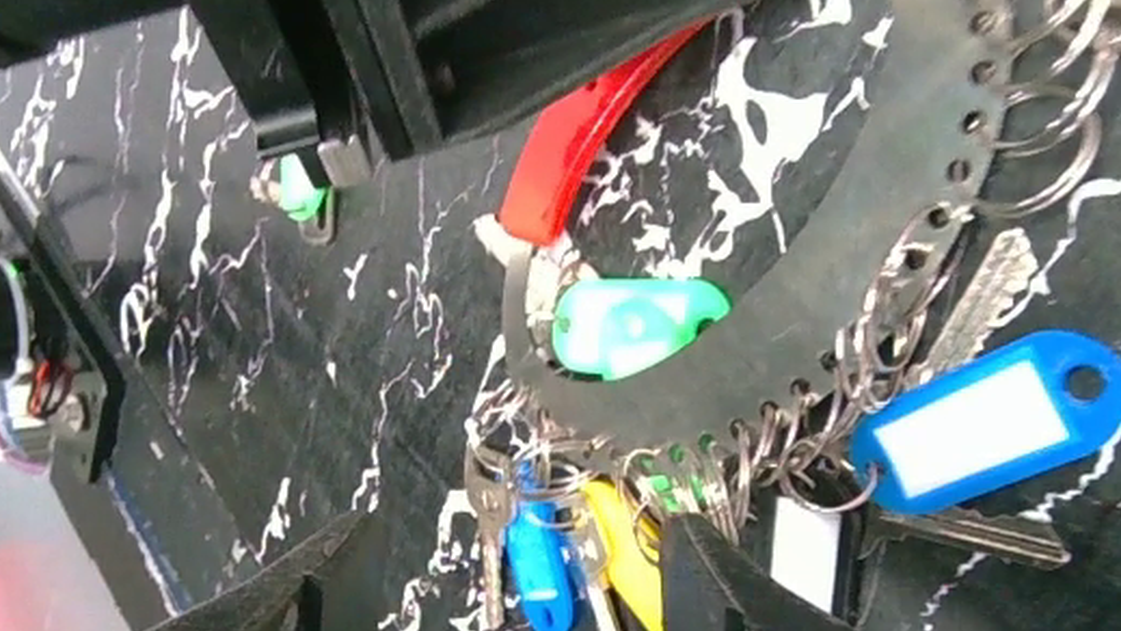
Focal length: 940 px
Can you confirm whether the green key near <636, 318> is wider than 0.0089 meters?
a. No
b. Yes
b. Yes
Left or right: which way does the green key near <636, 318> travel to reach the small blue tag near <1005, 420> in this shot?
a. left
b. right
b. right
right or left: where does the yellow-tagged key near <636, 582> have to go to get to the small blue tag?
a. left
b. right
b. right
